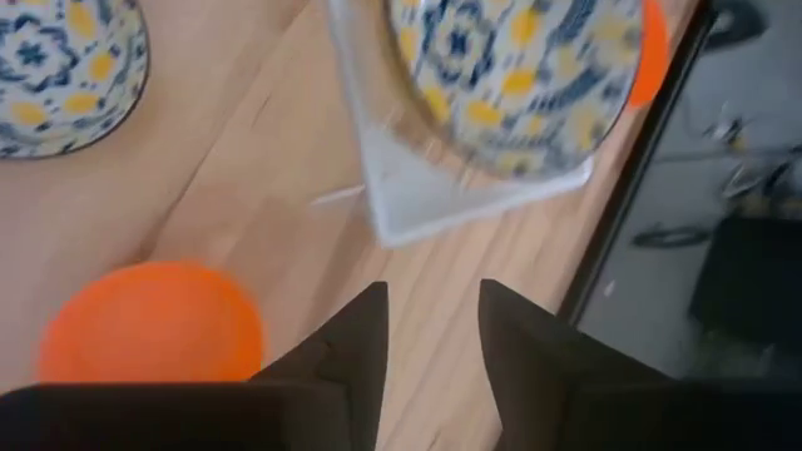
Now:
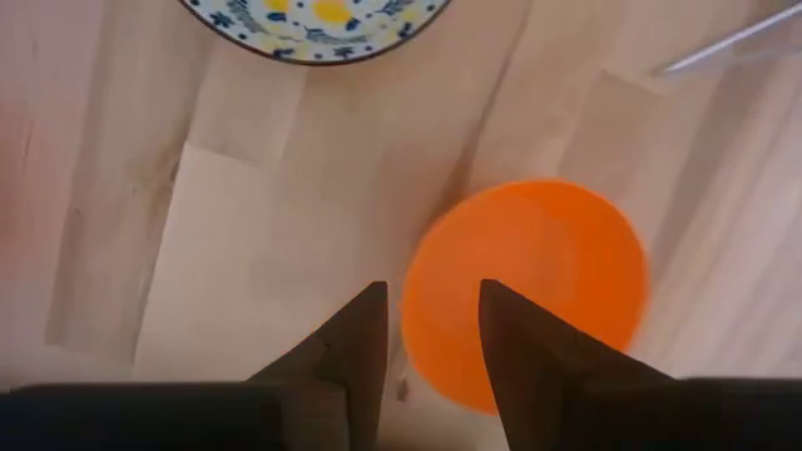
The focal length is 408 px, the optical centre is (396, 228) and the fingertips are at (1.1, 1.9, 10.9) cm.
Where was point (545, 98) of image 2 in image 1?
[222, 206]
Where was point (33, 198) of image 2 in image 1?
out of view
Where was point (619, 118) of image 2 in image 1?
[280, 228]
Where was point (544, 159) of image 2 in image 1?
[217, 249]
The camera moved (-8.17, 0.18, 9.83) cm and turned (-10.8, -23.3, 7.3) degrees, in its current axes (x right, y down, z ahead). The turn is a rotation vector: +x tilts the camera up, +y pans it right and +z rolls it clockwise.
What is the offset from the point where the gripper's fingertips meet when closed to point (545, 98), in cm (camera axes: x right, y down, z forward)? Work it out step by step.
Match in image 1: (222, 206)
Lens distortion: small
Corrected for the turn = (222, 206) rotated by (10.8, 23.3, -7.3) degrees = (390, 142)
Shift in x = 390 − 545 = -155 px
Pixels from centre = 390 − 396 = -6 px
Depth = (focal length × move right − pixels from centre × move ahead) ÷ shift = (408 × (-8.17) − (-6) × 9.83) ÷ (-155) = (-3333.36 − (-58.98)) ÷ (-155) = -3274.38 ÷ (-155) = 21.1 cm
Right of the camera = (x − centre x) × depth ÷ focal length = (545 − 396) × 21.1 ÷ 408 = 7.7 cm
Down from the camera = (y − centre y) × depth ÷ focal length = (98 − 228) × 21.1 ÷ 408 = -6.7 cm
Offset = (right, down, depth) − fingertips = (7.7, -6.7, 21.1) − (1.1, 1.9, 10.9) = (6.6, -8.6, 10.2) cm
Is that point where the fingertips would close? no
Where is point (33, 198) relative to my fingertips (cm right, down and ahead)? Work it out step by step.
Match in image 1: out of view, so can't triangulate
Depth by eye ≈ 19.3 cm
Right of the camera ≈ -17.4 cm
Down from the camera ≈ -1.4 cm
Offset = (right, down, depth) − fingertips = (-17.4, -1.4, 19.3) − (1.1, 1.9, 10.9) = (-18.5, -3.3, 8.4) cm
Is that point where the fingertips would close? no
